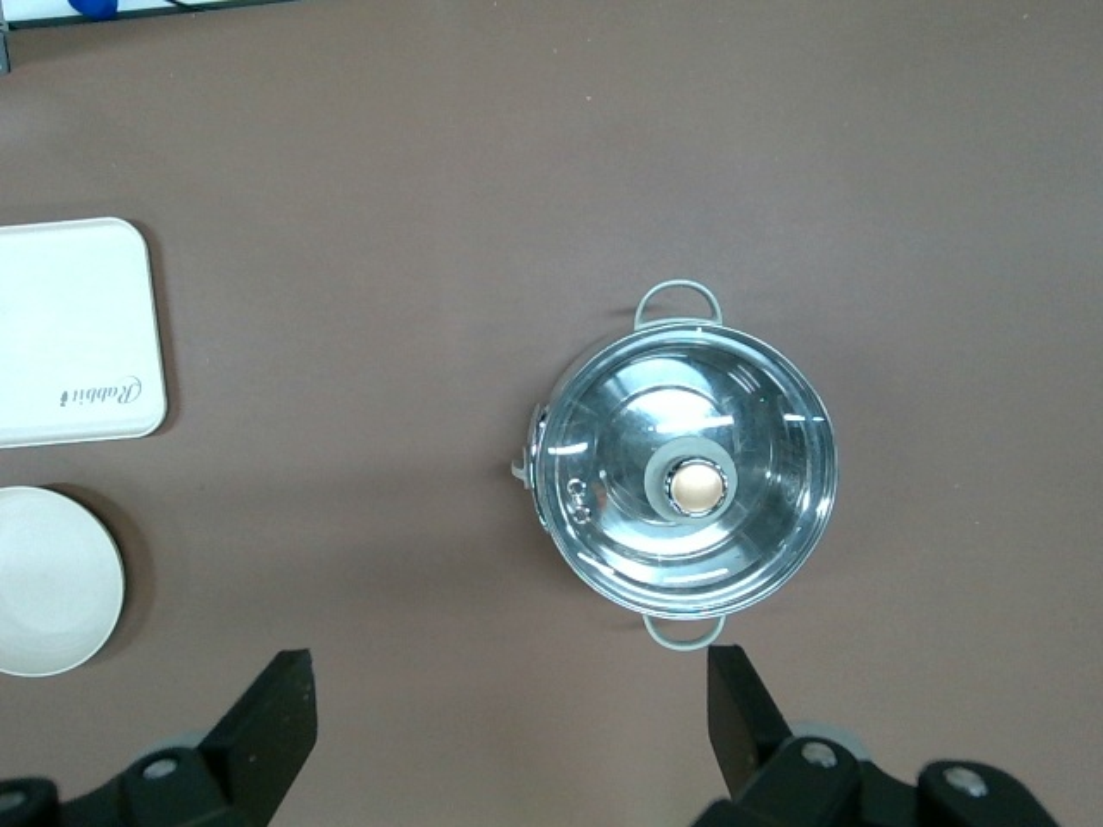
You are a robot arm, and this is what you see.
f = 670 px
Question: Would you mind estimating how wide the pot near (679, 472) is? Give it in m.
Answer: 0.247 metres

Question: Is the pot near (679, 472) or is the plate near (62, 584) the farther one from the camera?
Answer: the plate

